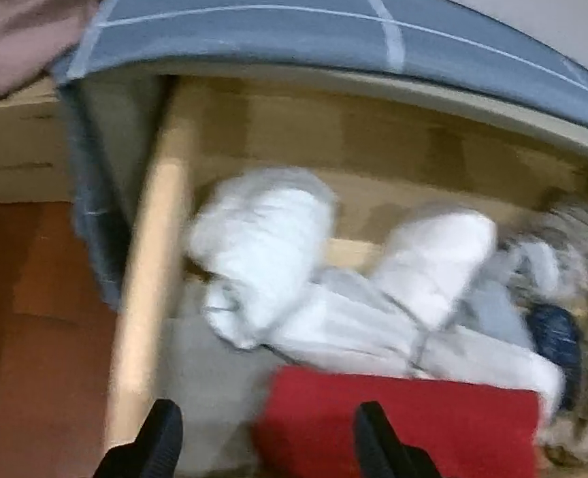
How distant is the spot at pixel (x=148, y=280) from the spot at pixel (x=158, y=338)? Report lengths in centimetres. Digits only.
2.6

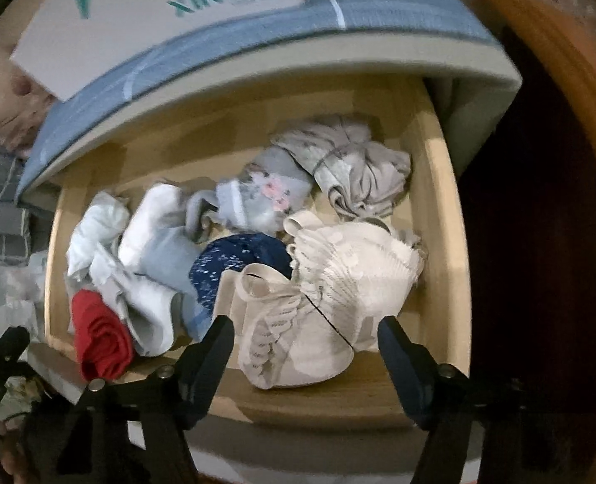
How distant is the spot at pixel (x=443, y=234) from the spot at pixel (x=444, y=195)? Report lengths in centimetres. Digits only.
2.7

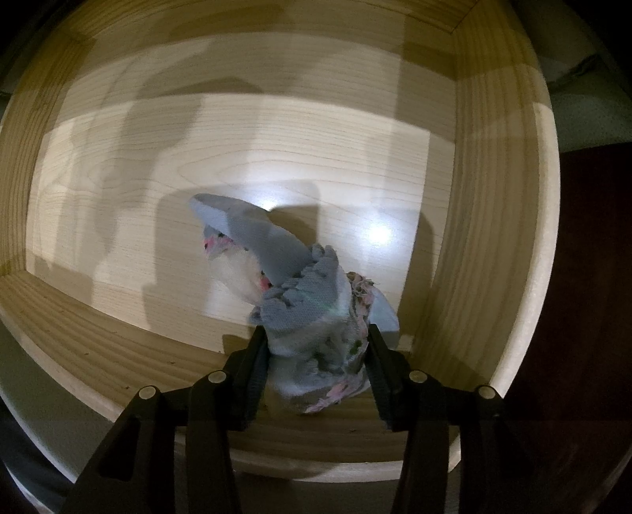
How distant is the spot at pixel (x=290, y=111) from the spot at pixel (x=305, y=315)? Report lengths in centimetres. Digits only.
9.4

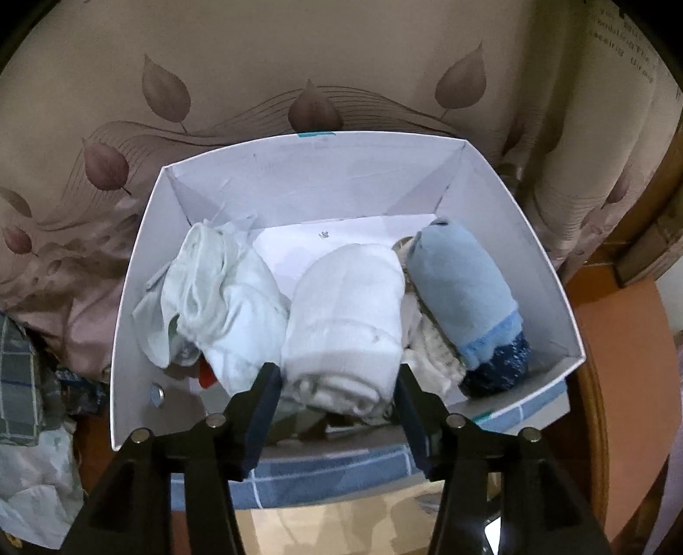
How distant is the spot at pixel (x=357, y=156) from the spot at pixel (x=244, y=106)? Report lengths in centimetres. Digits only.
12.8

